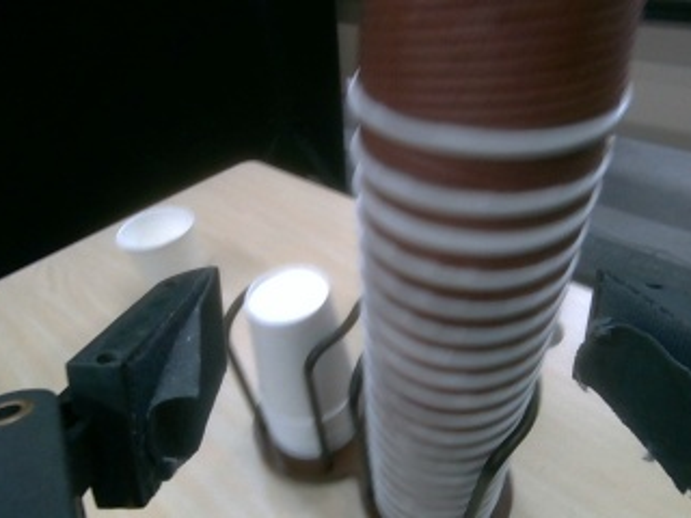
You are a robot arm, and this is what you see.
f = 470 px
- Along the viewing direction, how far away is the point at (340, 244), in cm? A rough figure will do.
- Approximately 60 cm.
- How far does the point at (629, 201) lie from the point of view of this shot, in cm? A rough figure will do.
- 187 cm from the camera.
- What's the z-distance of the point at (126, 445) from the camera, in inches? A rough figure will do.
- Maybe 3 in.
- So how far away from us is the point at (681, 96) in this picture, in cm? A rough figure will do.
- I'd say 138 cm.
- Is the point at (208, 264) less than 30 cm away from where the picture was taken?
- No
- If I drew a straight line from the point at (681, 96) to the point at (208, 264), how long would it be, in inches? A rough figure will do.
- It comes to 60 in.
